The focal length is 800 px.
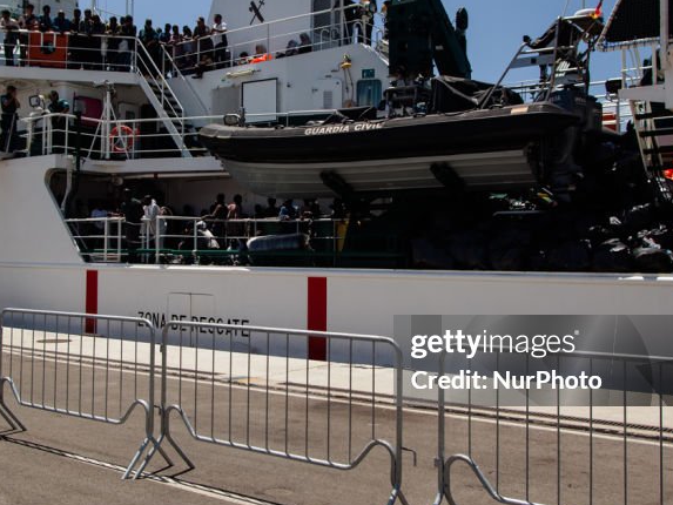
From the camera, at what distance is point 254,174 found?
460 inches

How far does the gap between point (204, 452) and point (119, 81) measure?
11.7m

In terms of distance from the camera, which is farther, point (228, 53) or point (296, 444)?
point (228, 53)

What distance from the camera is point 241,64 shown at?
15618 mm

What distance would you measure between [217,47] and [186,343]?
6593mm

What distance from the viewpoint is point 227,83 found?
15.5 meters

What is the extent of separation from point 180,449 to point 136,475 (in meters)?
0.61

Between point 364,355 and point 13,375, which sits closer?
point 13,375

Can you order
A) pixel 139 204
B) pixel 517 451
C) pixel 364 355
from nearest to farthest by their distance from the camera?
pixel 517 451 < pixel 364 355 < pixel 139 204

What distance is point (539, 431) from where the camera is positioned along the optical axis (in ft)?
22.6

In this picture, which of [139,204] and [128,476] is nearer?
[128,476]

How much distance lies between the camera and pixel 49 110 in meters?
15.4

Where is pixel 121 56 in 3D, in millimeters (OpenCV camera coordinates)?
(-4543, -4135, 16484)

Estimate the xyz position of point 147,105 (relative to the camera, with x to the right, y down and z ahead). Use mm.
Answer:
(-4147, -3233, 17170)

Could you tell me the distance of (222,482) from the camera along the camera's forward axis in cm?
531

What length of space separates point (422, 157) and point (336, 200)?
2215 millimetres

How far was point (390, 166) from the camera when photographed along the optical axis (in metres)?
10.6

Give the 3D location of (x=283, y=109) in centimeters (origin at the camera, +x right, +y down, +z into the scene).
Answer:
(-98, -262, 1455)

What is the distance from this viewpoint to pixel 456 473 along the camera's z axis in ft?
19.1

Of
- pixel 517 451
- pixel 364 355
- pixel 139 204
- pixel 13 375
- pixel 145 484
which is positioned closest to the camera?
pixel 145 484

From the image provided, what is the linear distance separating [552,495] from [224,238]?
30.3 feet

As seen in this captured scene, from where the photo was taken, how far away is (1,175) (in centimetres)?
1533

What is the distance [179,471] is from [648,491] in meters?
3.08
